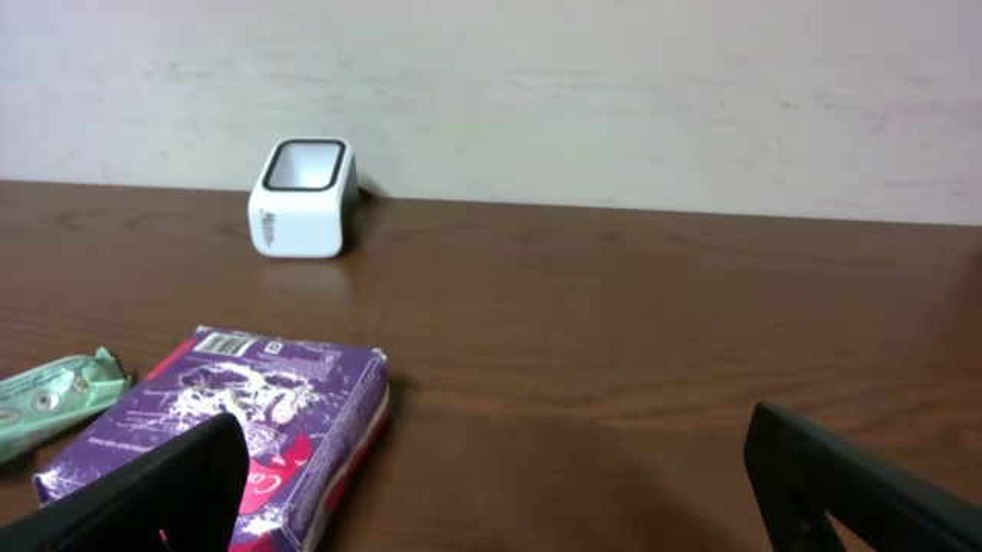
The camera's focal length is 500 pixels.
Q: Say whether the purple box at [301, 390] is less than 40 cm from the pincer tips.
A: Yes
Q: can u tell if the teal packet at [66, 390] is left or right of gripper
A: Left, as far as I can tell.
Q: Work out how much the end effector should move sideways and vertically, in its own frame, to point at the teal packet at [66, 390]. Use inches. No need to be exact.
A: It's 10 in to the left and 4 in down.
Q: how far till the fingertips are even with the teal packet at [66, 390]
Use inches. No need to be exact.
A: About 6 in along the axis.
